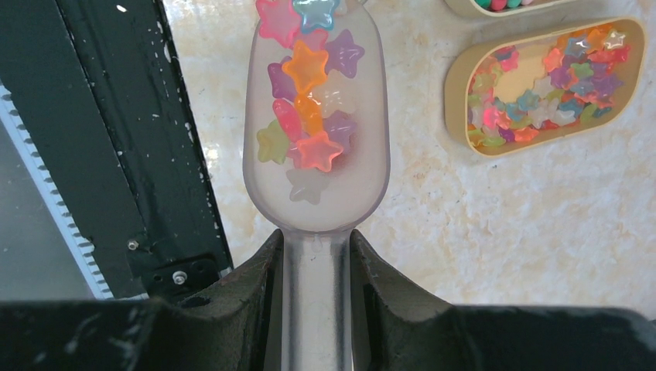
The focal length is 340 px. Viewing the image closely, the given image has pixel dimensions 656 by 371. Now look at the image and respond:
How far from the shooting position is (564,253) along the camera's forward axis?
18.50 inches

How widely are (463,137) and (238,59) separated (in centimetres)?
21.0

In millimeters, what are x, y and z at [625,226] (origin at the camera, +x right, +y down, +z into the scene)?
(430, 56, 479)

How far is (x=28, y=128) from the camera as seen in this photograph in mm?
251

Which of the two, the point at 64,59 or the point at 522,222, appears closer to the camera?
the point at 64,59

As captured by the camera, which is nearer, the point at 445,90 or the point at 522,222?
the point at 445,90

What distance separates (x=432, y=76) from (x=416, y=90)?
0.02m

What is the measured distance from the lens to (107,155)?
0.27 meters

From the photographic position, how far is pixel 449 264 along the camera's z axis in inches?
16.73

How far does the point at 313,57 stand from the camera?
11.6 centimetres

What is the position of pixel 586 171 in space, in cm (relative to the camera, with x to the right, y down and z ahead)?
(32.5, -2.0, 41.6)

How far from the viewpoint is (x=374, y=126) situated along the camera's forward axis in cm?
12.5

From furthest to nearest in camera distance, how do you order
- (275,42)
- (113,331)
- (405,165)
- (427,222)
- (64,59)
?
1. (427,222)
2. (405,165)
3. (64,59)
4. (275,42)
5. (113,331)

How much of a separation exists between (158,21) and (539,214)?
0.47 meters

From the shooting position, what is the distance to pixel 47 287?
0.31 meters

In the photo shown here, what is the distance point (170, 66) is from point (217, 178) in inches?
4.02

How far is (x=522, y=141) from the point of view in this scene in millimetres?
330

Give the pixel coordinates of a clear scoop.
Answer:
(316, 192)
